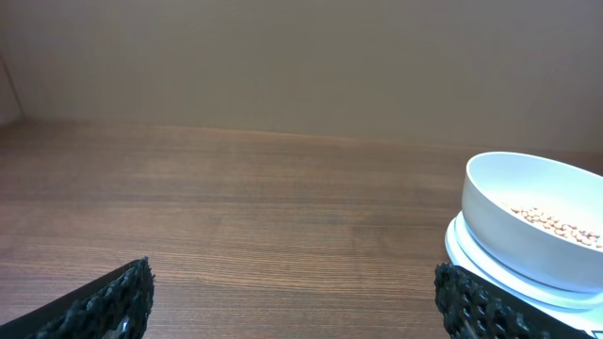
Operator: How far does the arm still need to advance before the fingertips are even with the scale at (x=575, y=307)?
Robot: 4.4 inches
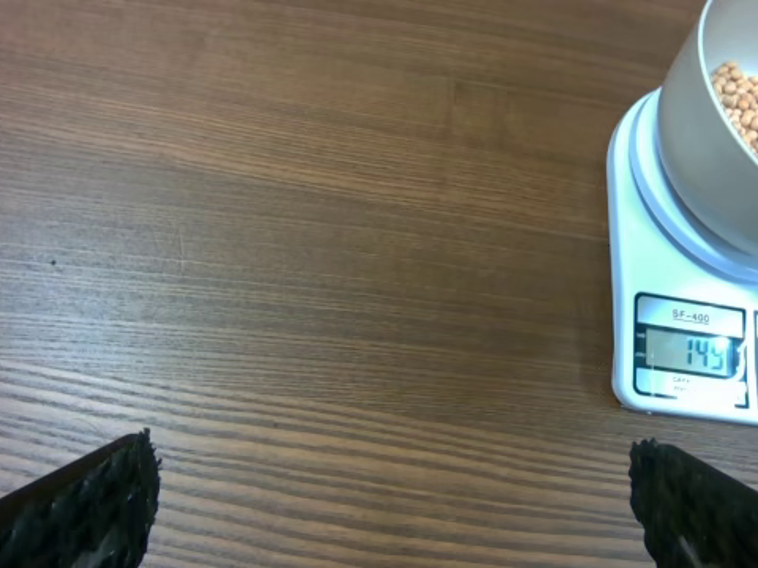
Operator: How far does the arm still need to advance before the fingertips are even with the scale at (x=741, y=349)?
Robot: 6.5 inches
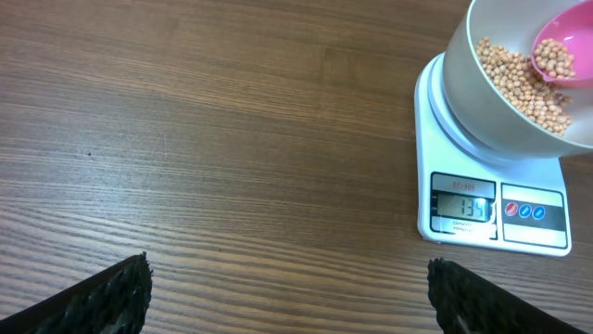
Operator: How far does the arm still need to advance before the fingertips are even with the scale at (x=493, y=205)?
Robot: 6.5 inches
